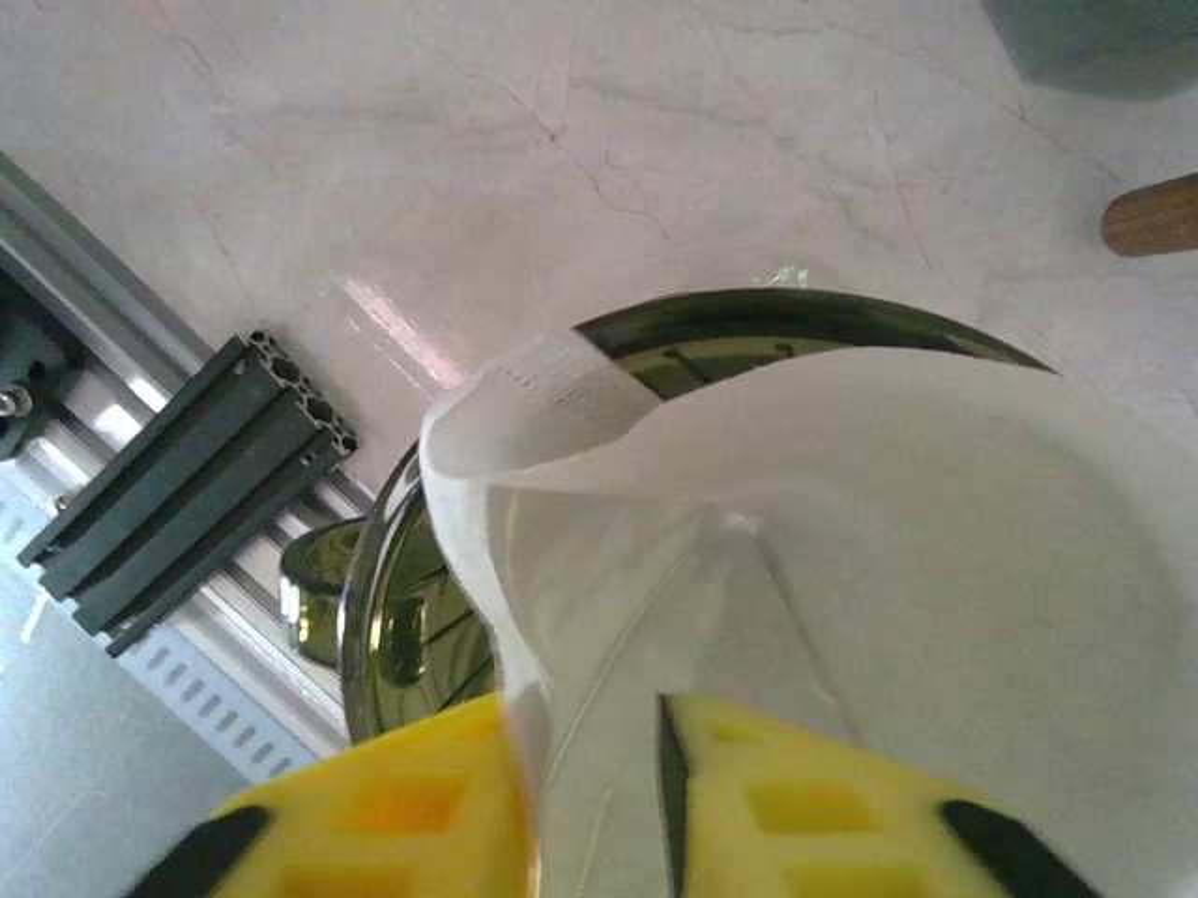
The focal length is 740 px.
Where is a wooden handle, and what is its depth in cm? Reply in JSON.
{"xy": [1150, 219], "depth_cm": 19.5}
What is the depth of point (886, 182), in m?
0.24
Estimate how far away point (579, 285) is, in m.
0.26
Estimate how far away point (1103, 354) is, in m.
0.24
